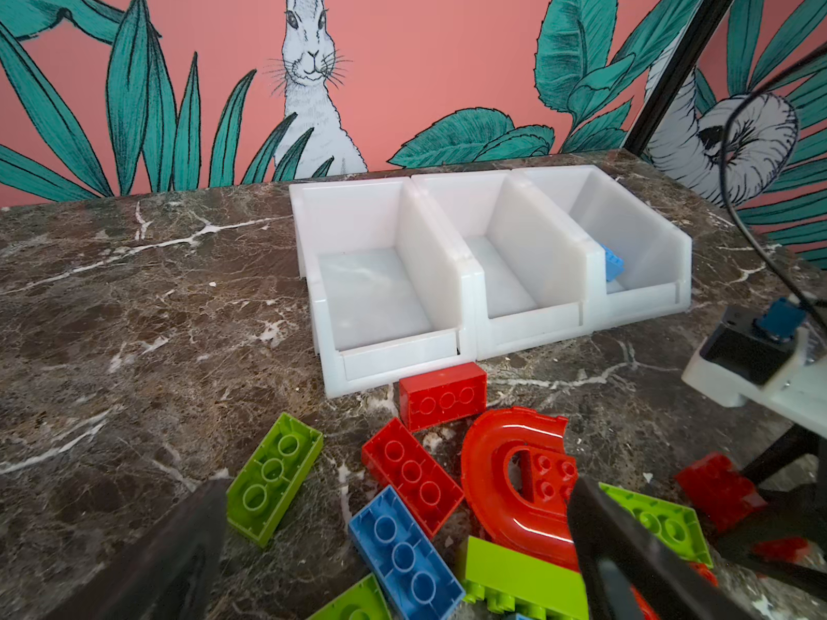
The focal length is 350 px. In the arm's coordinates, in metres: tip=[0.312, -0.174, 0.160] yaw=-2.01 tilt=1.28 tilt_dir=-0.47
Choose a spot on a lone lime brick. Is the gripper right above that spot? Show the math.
Lone lime brick: pixel (274, 471)
Where the gripper would land: (362, 595)
Offset right in the image: about -0.059 m
Offset up in the image: about 0.057 m
Image right, in the arm's axes = (cos(yaw), sin(yaw)) = (cos(-2.01), sin(-2.01)) = (-0.425, -0.905)
Image up, in the arm's axes = (-sin(yaw), cos(yaw)) = (0.905, -0.425)
Move = offset right * image right + offset up * image up = -0.059 * (-0.425, -0.905) + 0.057 * (0.905, -0.425) = (0.077, 0.029) m
Target = tip + move = (0.312, -0.174) + (0.077, 0.029) = (0.389, -0.145) m
Distance to move = sqrt(0.077^2 + 0.029^2) = 0.082 m
Lined up (within 0.02 m)? 0.082 >= 0.02, so no
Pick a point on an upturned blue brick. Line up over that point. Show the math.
Upturned blue brick: pixel (404, 553)
Where the gripper would land: (362, 595)
Offset right in the image: about 0.022 m
Offset up in the image: about 0.016 m
Image right, in the arm's axes = (cos(yaw), sin(yaw)) = (cos(-2.01), sin(-2.01)) = (-0.425, -0.905)
Image up, in the arm's axes = (-sin(yaw), cos(yaw)) = (0.905, -0.425)
Move = offset right * image right + offset up * image up = 0.022 * (-0.425, -0.905) + 0.016 * (0.905, -0.425) = (0.005, -0.027) m
Target = tip + move = (0.312, -0.174) + (0.005, -0.027) = (0.317, -0.201) m
Distance to move = sqrt(0.005^2 + (-0.027)^2) = 0.027 m
Lined up already (within 0.02 m)? 0.027 >= 0.02, so no
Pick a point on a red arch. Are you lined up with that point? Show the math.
Red arch: pixel (503, 483)
Where the gripper would land: (362, 595)
Offset right in the image: about 0.089 m
Offset up in the image: about 0.053 m
Image right, in the arm's axes = (cos(yaw), sin(yaw)) = (cos(-2.01), sin(-2.01)) = (-0.425, -0.905)
Image up, in the arm's axes = (-sin(yaw), cos(yaw)) = (0.905, -0.425)
Move = offset right * image right + offset up * image up = 0.089 * (-0.425, -0.905) + 0.053 * (0.905, -0.425) = (0.010, -0.103) m
Target = tip + move = (0.312, -0.174) + (0.010, -0.103) = (0.322, -0.277) m
Distance to move = sqrt(0.010^2 + (-0.103)^2) = 0.103 m
Lined up (within 0.02 m)? 0.103 >= 0.02, so no
